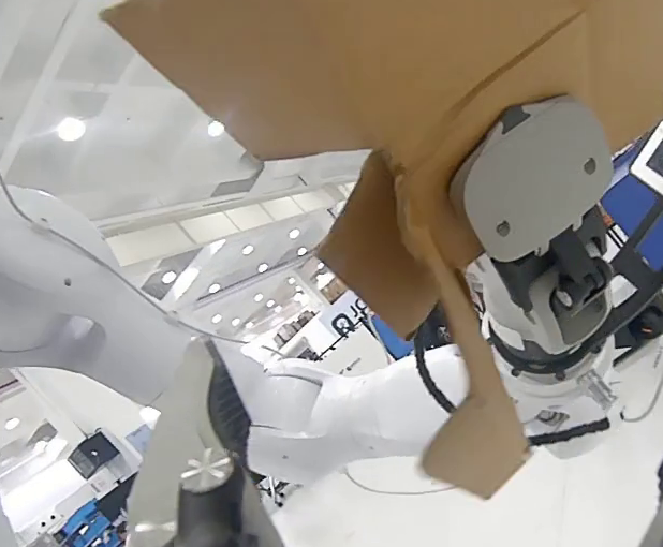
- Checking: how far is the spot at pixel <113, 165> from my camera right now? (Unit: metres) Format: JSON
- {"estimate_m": 5.873}
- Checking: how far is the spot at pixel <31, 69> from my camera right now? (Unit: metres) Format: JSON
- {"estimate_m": 4.750}
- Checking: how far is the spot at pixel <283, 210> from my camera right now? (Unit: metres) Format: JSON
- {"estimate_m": 6.784}
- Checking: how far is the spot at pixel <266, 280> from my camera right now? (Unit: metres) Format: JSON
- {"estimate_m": 6.269}
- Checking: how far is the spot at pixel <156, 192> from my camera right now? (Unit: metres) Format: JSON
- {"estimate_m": 6.379}
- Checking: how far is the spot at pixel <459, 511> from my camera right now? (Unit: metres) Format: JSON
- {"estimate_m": 2.329}
